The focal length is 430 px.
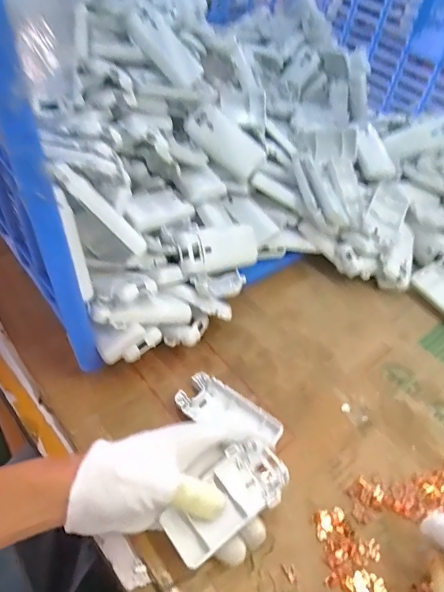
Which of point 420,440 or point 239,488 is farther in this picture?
point 420,440

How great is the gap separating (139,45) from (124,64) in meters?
0.025

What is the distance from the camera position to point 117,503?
28.2 centimetres

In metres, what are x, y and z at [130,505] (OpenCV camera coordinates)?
(-0.061, 0.139, 0.283)

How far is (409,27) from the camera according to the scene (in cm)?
63.5

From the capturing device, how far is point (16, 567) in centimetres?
42.0

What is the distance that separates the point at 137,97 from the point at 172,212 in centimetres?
12.1

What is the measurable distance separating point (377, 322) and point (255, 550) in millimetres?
273

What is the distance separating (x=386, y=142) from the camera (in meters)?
0.609

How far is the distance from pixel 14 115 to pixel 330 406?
34.4 centimetres

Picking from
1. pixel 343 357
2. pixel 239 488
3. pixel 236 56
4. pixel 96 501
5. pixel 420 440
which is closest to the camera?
pixel 96 501

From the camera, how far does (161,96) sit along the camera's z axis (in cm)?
45.5

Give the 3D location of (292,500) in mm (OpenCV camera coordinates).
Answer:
(57, 165, 343)

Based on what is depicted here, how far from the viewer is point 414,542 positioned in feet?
1.074

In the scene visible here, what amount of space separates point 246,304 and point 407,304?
0.199m

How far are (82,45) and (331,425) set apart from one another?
1.342 ft

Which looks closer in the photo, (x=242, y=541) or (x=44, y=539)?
(x=242, y=541)

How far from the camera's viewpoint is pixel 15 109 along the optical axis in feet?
0.698

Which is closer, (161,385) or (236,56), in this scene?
(161,385)

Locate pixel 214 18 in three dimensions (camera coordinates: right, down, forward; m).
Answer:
(-0.012, -0.452, 0.694)

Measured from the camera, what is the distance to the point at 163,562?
30.8 centimetres

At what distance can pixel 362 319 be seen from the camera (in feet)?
1.572

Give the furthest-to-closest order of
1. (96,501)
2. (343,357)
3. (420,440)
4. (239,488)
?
(343,357) > (420,440) > (239,488) > (96,501)
